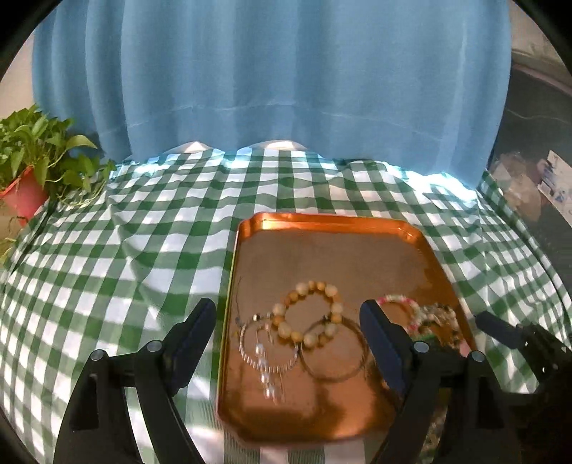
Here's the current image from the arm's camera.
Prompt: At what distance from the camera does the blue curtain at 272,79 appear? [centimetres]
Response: About 34.8 centimetres from the camera.

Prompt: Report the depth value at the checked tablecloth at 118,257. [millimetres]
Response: Maybe 231 millimetres.

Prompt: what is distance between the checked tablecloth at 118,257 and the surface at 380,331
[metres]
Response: ~0.305 metres

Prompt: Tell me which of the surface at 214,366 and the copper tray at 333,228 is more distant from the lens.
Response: I'd go with the copper tray at 333,228.

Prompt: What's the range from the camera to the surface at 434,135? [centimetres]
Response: Close to 34.4 centimetres.

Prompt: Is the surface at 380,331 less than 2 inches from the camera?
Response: Nope

